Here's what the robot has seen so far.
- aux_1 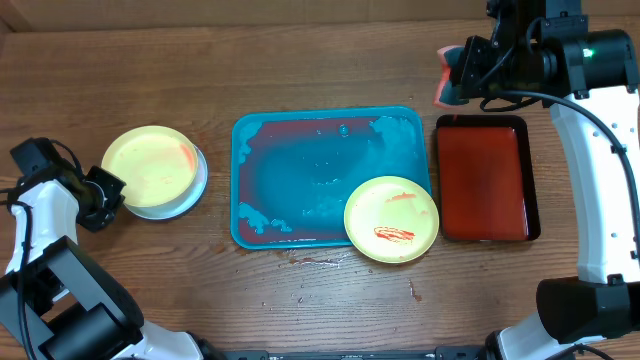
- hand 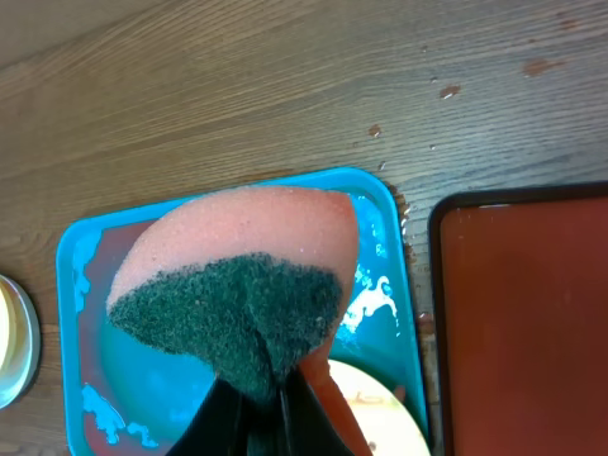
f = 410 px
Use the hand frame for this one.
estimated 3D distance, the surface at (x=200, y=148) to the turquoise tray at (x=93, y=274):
20.9 centimetres
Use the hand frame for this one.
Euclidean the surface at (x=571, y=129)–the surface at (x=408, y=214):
13.7 centimetres
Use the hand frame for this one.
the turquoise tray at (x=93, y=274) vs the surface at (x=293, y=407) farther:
the turquoise tray at (x=93, y=274)
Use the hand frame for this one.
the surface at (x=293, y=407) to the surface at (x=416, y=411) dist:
33.0 centimetres
